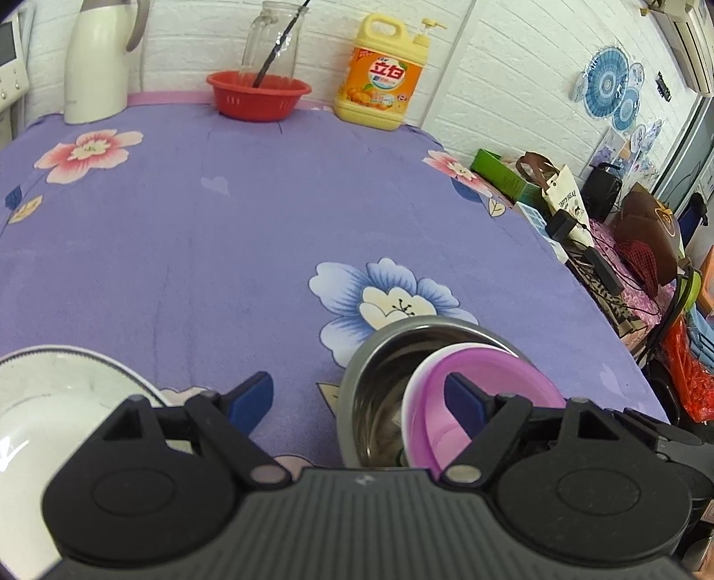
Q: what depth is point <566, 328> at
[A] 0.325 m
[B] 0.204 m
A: [A]
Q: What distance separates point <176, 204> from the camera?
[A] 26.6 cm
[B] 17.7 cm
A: [A]
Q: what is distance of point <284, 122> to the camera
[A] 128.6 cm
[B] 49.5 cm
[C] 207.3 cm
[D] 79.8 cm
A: [B]
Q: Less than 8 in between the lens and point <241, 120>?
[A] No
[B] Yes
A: [A]
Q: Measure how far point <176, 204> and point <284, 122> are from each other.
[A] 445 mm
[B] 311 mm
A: [B]
